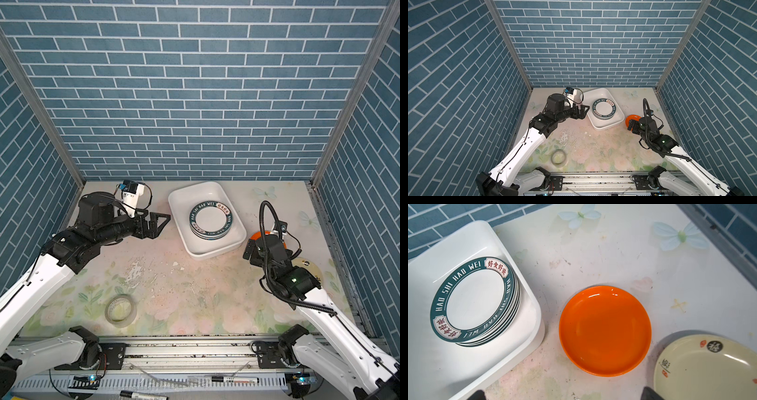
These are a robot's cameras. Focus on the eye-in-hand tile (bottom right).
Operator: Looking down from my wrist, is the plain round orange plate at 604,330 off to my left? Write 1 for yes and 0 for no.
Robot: 0
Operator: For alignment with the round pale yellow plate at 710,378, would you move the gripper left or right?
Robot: Right
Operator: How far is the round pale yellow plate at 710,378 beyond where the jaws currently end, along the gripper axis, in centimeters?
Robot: 9.3 centimeters
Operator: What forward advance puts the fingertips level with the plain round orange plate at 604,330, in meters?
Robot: 0.171 meters
